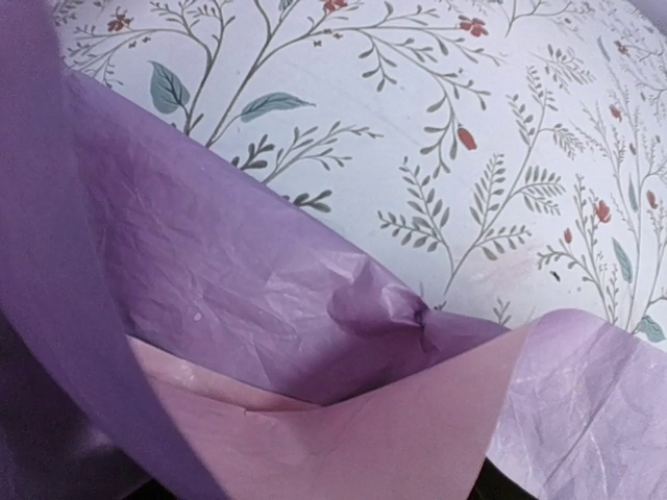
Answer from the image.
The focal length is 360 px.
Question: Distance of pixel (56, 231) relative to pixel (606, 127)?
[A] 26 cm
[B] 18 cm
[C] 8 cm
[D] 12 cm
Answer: [A]

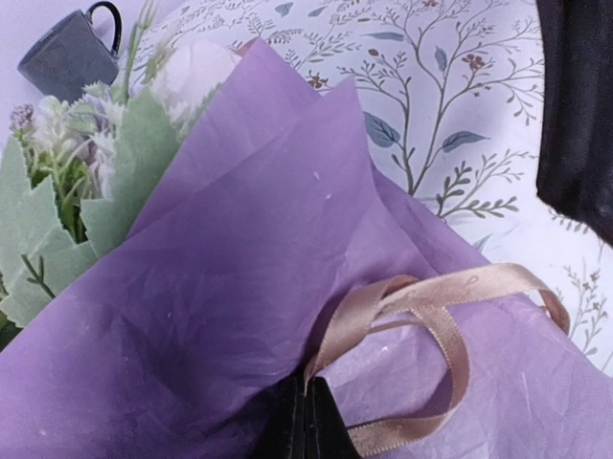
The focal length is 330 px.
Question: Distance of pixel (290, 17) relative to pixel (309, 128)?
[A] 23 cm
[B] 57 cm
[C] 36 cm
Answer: [A]

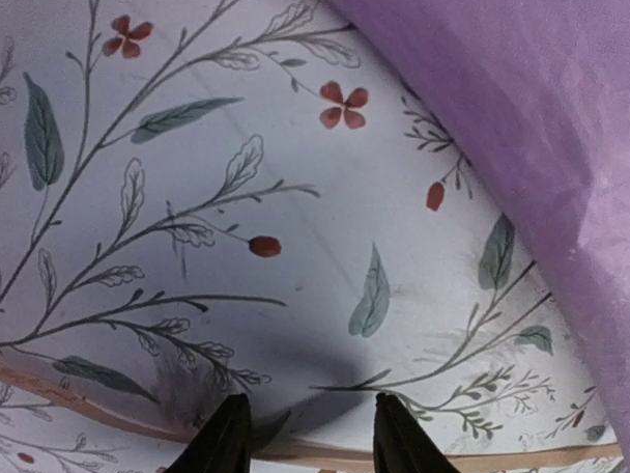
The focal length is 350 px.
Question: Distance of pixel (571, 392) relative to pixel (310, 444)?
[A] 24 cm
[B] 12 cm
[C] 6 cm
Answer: [B]

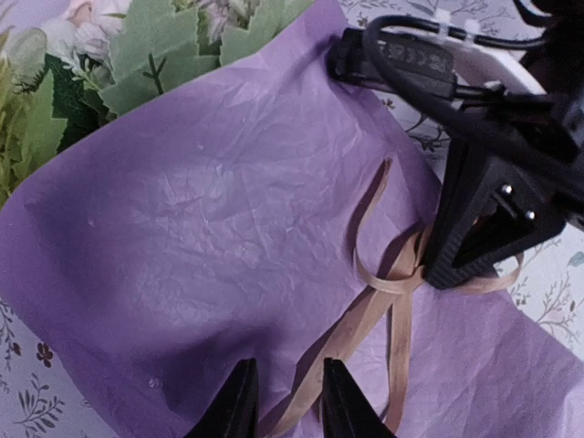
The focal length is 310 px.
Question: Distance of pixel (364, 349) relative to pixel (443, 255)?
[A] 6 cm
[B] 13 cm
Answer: [A]

